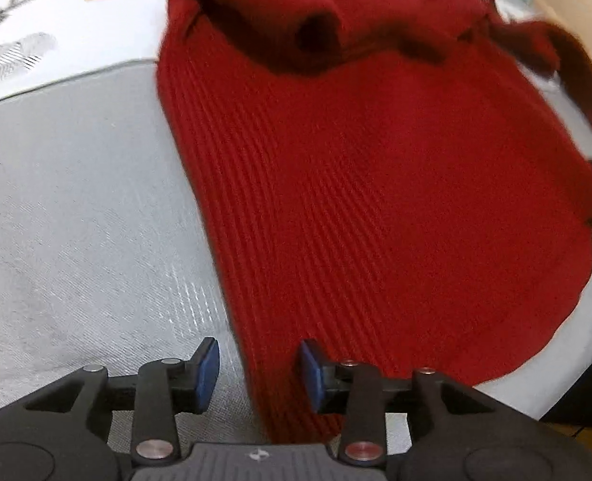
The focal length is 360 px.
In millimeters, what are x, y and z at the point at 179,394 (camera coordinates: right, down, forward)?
(-32, 42, 87)

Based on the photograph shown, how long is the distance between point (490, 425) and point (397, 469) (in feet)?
0.084

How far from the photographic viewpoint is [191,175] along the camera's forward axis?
0.174 metres

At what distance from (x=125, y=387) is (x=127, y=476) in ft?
0.137

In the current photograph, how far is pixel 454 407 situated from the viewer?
8.1 cm

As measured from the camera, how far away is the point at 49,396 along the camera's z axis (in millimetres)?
70

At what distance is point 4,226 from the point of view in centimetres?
13.7

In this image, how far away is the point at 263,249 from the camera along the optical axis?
160mm

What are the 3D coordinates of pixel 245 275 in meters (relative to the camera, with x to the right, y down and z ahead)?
(-0.022, 0.016, 0.155)

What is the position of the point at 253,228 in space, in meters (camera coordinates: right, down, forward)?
(-0.020, -0.006, 0.164)

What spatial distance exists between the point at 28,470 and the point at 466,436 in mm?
86

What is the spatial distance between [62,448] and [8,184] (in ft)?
0.544

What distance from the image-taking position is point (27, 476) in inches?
1.47

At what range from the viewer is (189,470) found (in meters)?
0.051

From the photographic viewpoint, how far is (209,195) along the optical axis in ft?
0.560

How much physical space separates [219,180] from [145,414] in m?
0.128

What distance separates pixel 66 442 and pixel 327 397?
7.0 centimetres

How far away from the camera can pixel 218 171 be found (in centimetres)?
17.6
